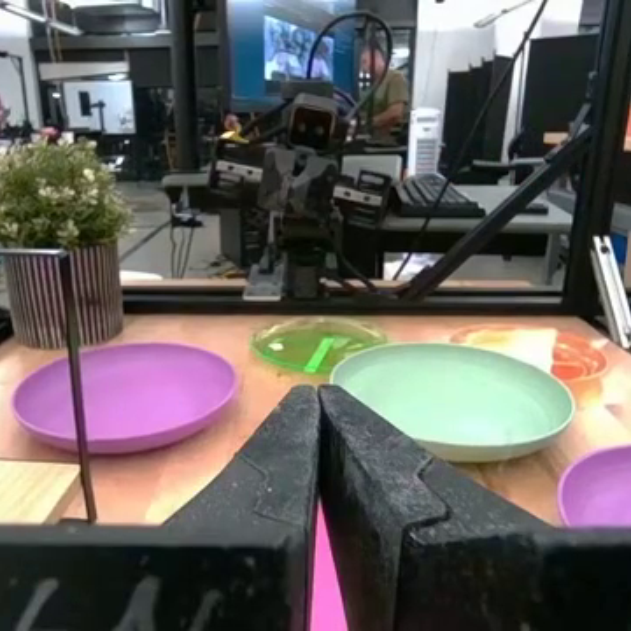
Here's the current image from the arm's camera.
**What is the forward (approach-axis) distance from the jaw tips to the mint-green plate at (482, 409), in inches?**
13.5 in

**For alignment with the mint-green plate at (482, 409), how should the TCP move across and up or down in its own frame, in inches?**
6.9 in right and 7.3 in down

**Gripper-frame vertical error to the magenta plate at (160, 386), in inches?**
7.4 in down

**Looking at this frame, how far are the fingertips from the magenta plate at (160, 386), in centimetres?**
44.9 cm

